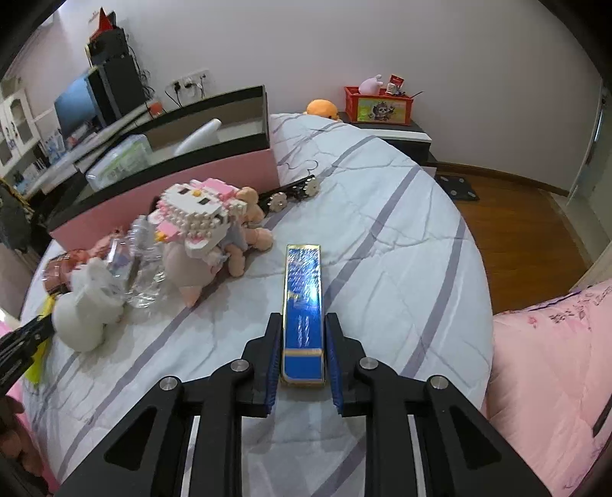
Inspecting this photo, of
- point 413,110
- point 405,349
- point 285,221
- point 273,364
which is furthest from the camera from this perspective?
point 413,110

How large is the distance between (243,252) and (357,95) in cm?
111.0

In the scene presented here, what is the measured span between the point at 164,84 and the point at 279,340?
158.3cm

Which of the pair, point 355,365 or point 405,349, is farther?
point 405,349

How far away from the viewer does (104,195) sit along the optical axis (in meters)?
0.15

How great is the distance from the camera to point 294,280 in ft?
0.41

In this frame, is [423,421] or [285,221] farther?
[285,221]

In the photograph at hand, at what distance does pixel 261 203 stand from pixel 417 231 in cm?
11.7

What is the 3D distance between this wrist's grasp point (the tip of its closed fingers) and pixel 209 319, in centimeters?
5.6

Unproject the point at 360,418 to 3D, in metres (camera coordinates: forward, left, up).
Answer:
(0.089, -0.027, -0.072)

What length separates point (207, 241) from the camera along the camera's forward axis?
112 millimetres

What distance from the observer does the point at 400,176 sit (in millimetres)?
194

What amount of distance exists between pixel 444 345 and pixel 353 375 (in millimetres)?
66

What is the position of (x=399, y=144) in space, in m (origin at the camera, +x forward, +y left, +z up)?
(0.939, -0.460, 0.550)

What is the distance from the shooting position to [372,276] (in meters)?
0.14

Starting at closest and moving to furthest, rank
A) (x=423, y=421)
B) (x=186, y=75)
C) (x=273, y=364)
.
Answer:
(x=423, y=421)
(x=273, y=364)
(x=186, y=75)

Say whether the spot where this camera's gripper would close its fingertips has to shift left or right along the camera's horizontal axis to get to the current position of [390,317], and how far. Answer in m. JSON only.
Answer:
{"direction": "right", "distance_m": 0.047}

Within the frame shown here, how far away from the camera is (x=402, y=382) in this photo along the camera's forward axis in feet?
0.23

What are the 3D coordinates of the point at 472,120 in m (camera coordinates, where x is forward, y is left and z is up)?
(1.045, -1.138, 0.947)

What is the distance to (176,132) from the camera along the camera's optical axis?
0.31 metres

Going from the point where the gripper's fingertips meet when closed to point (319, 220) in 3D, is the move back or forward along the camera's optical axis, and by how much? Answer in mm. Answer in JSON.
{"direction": "forward", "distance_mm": 39}

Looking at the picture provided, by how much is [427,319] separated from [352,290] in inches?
1.86

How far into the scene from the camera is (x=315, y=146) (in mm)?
238

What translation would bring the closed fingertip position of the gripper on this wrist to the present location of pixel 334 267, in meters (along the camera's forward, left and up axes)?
(0.014, -0.019, 0.033)

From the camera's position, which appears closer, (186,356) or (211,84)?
(186,356)

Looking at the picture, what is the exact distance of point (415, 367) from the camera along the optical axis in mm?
100

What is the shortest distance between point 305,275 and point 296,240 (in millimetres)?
39
